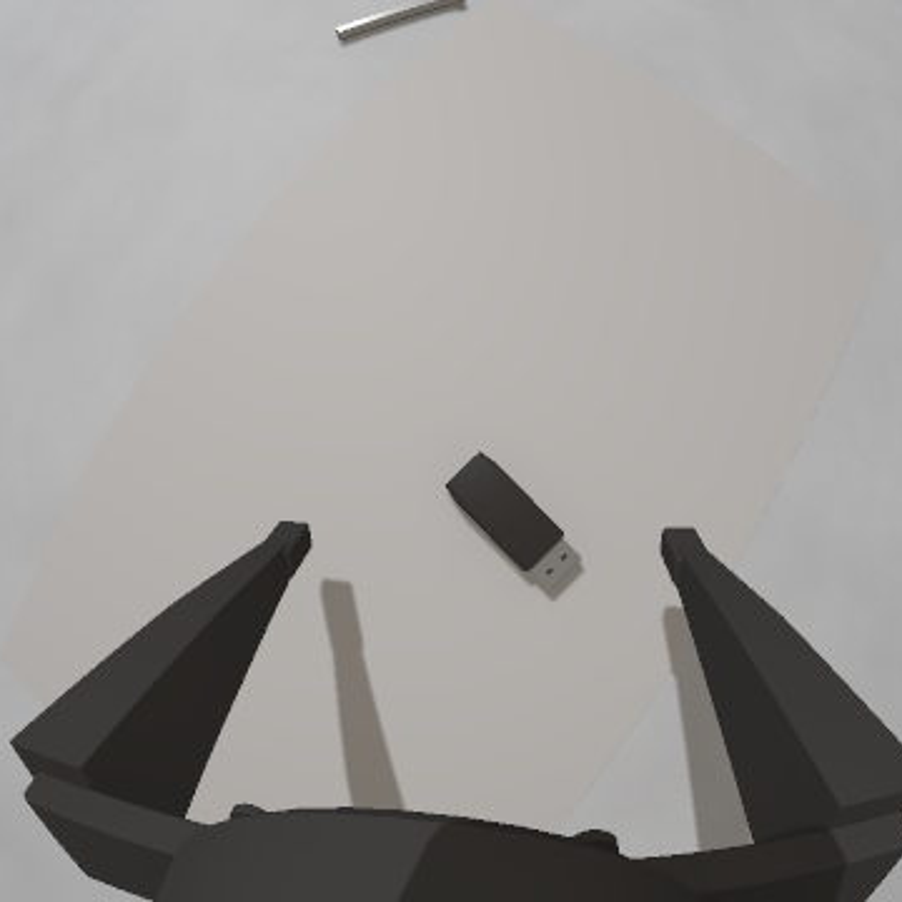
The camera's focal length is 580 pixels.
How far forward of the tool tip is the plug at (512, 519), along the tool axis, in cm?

approx. 2.0 centimeters

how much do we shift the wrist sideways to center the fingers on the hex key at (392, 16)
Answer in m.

left by 0.044 meters

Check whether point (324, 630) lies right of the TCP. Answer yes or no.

no

